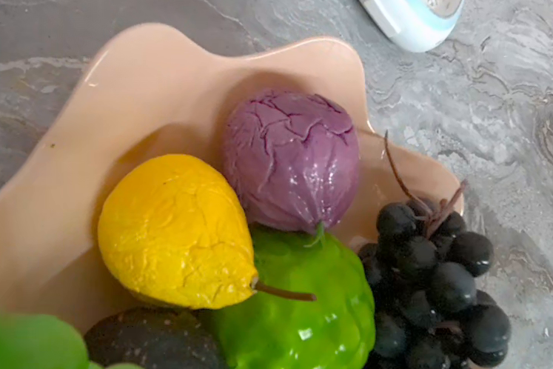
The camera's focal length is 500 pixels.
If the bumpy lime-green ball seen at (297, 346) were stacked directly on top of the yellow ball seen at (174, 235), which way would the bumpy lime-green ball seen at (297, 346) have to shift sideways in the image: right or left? left
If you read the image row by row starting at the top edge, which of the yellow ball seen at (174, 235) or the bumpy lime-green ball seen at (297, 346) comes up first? the yellow ball
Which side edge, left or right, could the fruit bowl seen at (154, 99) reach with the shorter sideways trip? left
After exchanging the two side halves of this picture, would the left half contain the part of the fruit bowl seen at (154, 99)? no
